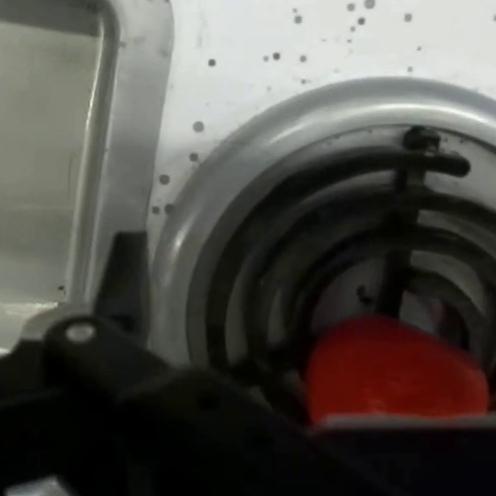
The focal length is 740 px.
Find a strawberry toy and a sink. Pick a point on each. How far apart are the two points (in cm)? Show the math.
Strawberry toy: pixel (396, 374), depth ≈ 18.2 cm
Sink: pixel (139, 42), depth ≈ 19.6 cm
Offset in the image plane ≈ 10.7 cm
Depth offset = 19.6 − 18.2 = 1.4 cm
Distance = √(offset in the image plane² + depth offset²) = √(10.7² + 1.4²) = 10.8 cm
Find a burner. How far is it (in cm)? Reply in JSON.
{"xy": [403, 99], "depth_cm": 19.9}
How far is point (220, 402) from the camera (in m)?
0.089
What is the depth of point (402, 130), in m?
0.204
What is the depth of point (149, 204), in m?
0.212
